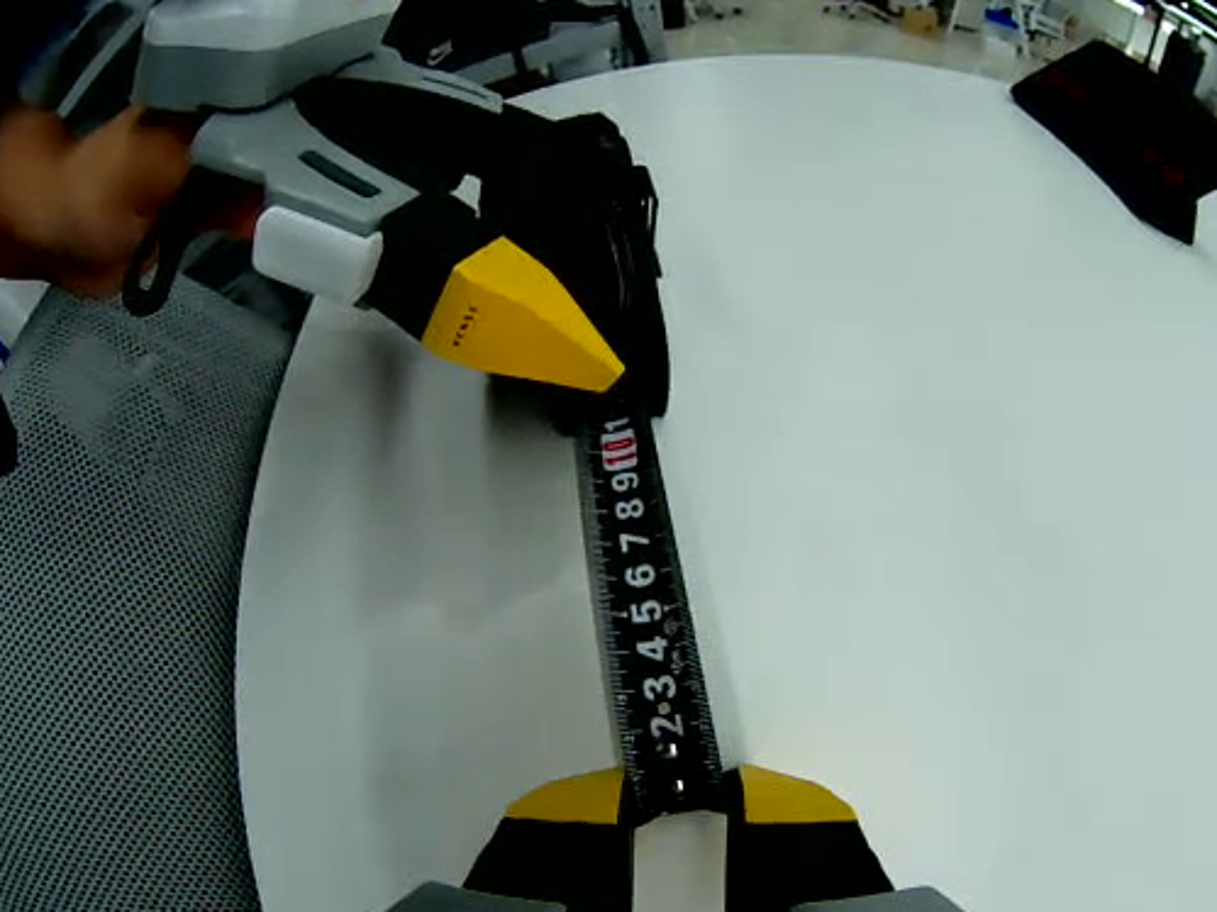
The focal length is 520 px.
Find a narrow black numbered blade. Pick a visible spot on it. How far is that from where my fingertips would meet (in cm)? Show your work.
Where the fingertips would meet: pixel (696, 748), depth ≈ 12.5 cm
Narrow black numbered blade: pixel (657, 686), depth ≈ 11.4 cm
Forward = object depth - fingertip depth = 11.4 - 12.5 = -1.1 cm
Right of the fingertips ≈ -1.0 cm
Down from the fingertips ≈ -2.2 cm
Straight-line distance = √(forward² + right² + down²) = √((-1.1)² + (-1.0)² + (-2.2)²) = 2.7 cm
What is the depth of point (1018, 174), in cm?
22.6
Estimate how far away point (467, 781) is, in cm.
13.0
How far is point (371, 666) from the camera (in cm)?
14.7
